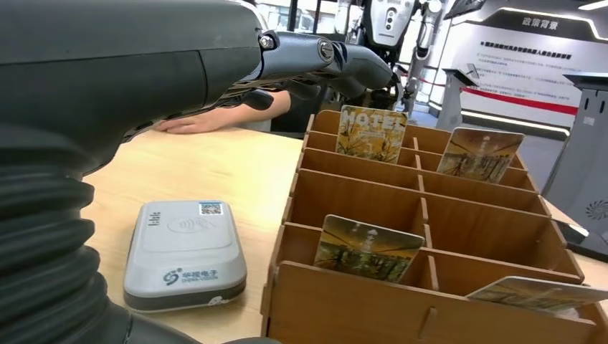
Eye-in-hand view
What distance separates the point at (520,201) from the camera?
22.1cm
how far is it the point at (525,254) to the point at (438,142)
10.3cm
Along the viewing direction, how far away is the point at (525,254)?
21.3cm
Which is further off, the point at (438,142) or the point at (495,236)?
the point at (438,142)
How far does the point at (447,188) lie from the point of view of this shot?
22.4cm
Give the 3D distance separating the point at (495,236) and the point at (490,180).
4.0cm
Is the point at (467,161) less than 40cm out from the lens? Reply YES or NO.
YES
